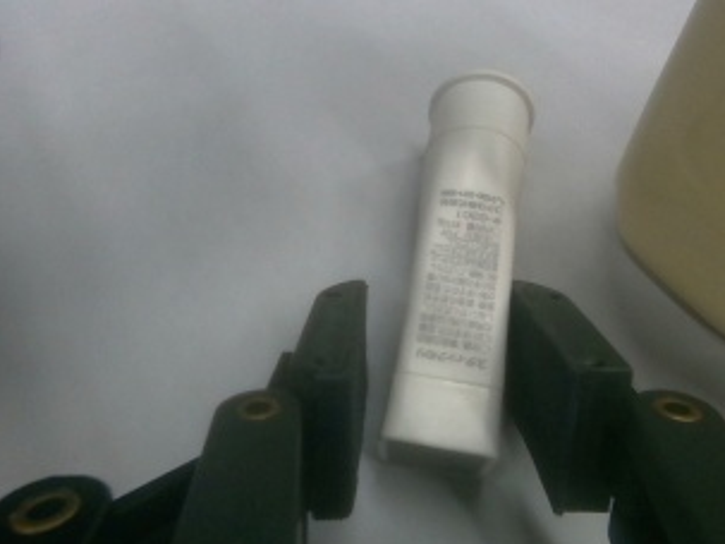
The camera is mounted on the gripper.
How much is the width of the small white tube?
Answer: 1.9 centimeters, roughly.
Can you tell how far the small white tube is from the camera?
Answer: About 10.1 centimeters from the camera.
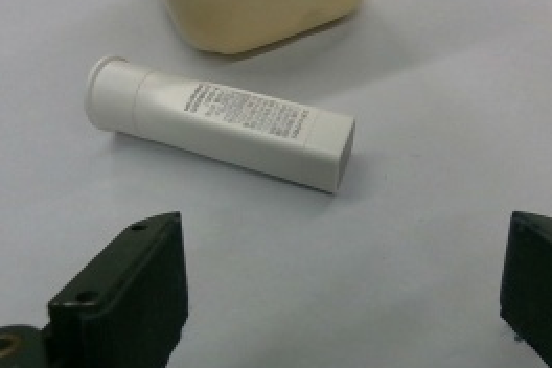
Can you tell how far the small white tube is from the camera?
Answer: About 14.3 centimeters from the camera.
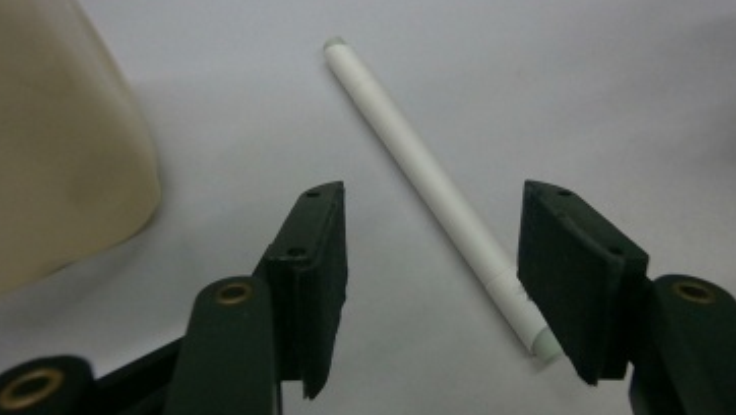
Can you tell how far the round pen is from the camera?
Answer: About 15.8 centimeters from the camera.
